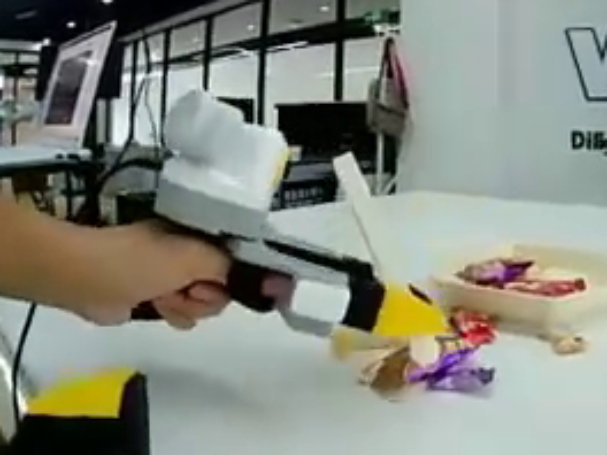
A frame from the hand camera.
distance from camera to the loose candy seen at (426, 366):
29 cm
distance from camera to the surface at (575, 116):
240 cm
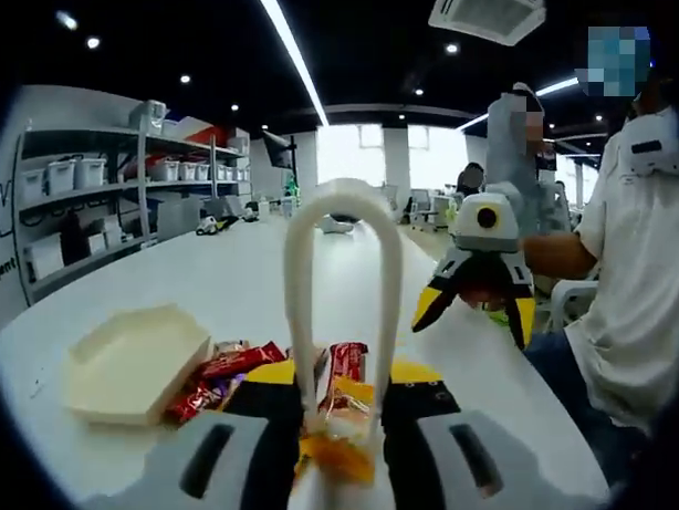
distance from camera to the orange-yellow wrapped snack seen at (343, 429):
12 cm
distance from camera to the surface at (430, 283):
22 cm
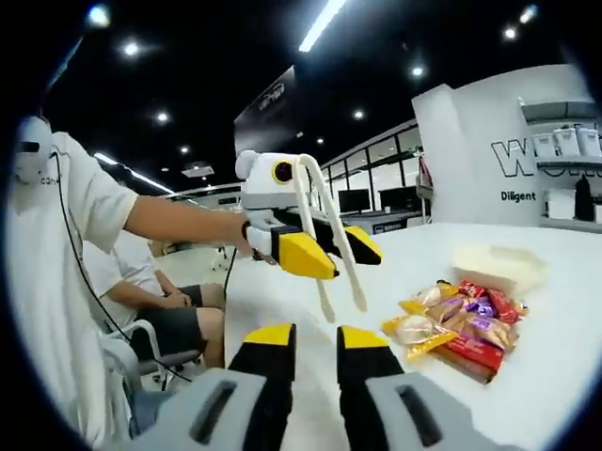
distance from camera to the surface at (324, 392):
12 cm
distance from camera to the surface at (403, 177):
340 cm
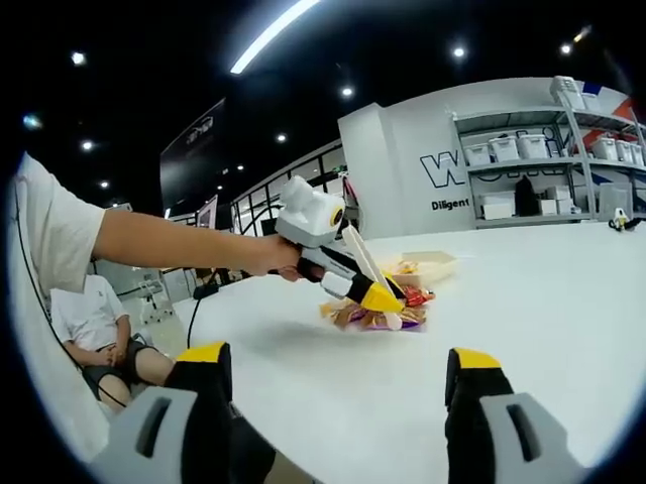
distance from camera to the surface at (458, 206):
231 cm
distance from camera to the surface at (201, 149):
69 cm
